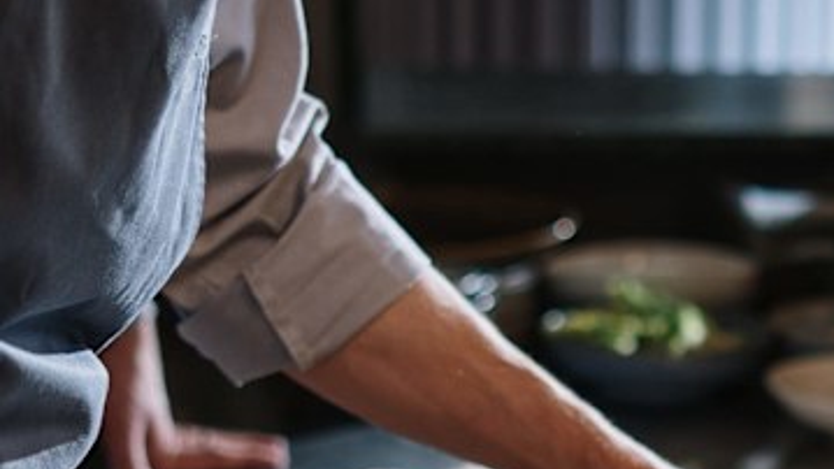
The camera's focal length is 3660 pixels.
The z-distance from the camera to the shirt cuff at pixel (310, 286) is 217.5 cm.
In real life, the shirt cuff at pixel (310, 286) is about 13.7 cm long.
